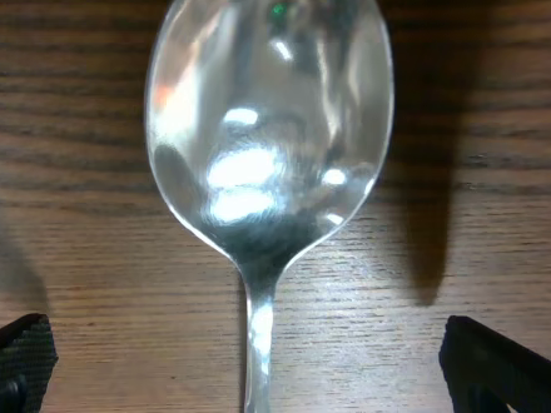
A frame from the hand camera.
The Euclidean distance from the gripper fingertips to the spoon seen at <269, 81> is 0.059 metres.
